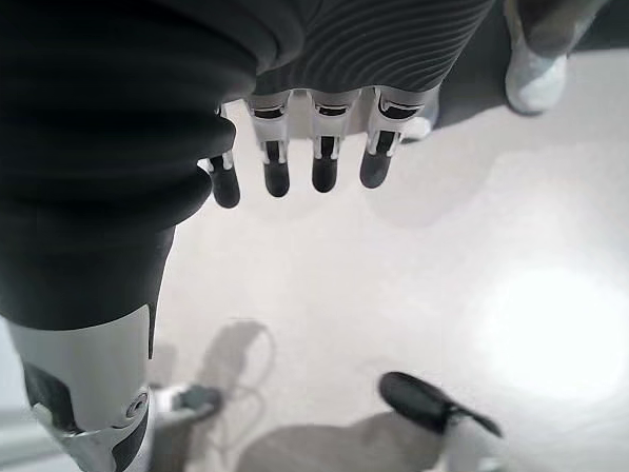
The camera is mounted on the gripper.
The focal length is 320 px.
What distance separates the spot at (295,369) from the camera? From the lens, the spot at (295,369) is about 0.62 meters away.
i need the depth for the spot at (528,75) The spot at (528,75) lies at roughly 0.58 meters from the camera.
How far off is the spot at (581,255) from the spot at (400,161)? The estimated distance from the spot at (581,255) to the spot at (400,161) is 0.35 meters.
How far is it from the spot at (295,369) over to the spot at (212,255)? In the real scene, the spot at (295,369) and the spot at (212,255) are separated by 0.32 meters, point to point.
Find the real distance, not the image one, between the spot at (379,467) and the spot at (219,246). Between the spot at (379,467) and the spot at (219,246), the distance is 0.53 meters.
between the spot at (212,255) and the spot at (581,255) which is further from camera Checking the spot at (212,255) against the spot at (581,255), the farther from the camera turns out to be the spot at (212,255).
